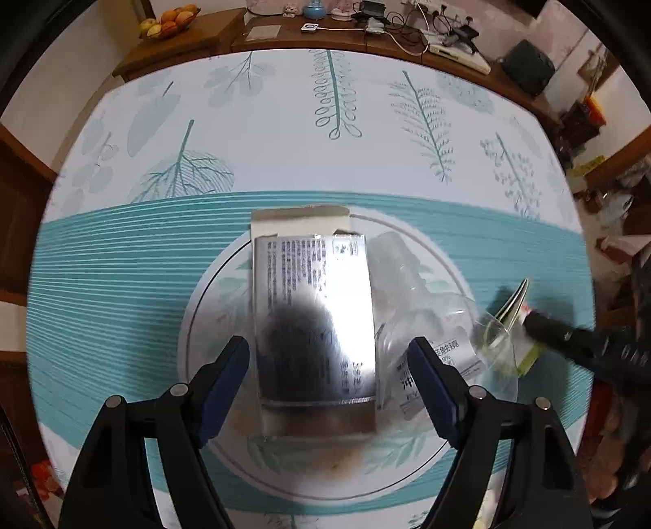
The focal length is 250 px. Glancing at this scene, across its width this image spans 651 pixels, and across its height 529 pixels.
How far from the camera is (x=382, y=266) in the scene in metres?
0.150

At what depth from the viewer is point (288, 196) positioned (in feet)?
0.515

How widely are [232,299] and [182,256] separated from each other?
0.046 m

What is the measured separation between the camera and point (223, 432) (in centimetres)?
12.4

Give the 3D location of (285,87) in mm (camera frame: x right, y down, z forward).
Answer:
(-36, -171, 180)

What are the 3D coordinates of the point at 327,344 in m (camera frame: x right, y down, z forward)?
(0.001, 0.034, 0.119)

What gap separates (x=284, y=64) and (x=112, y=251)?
23.9 centimetres

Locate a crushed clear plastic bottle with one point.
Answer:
(431, 325)

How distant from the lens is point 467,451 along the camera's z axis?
48 mm

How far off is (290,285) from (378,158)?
0.384ft

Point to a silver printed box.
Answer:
(313, 309)

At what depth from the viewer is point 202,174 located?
15.6 cm

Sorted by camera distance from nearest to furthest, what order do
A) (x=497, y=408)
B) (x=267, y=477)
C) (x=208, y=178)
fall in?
(x=497, y=408), (x=267, y=477), (x=208, y=178)

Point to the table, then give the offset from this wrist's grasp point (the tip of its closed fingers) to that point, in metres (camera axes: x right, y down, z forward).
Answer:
(325, 121), offset (0.001, -0.157, 0.043)

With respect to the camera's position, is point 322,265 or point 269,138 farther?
point 269,138

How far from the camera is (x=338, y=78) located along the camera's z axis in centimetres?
18.8

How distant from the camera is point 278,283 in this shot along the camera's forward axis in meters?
0.124

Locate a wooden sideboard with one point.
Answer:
(332, 38)

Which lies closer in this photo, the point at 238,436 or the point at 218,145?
the point at 238,436

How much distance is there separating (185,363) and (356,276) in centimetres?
11.5

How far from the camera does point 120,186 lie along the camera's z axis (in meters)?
0.151

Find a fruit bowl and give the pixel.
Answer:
(167, 24)
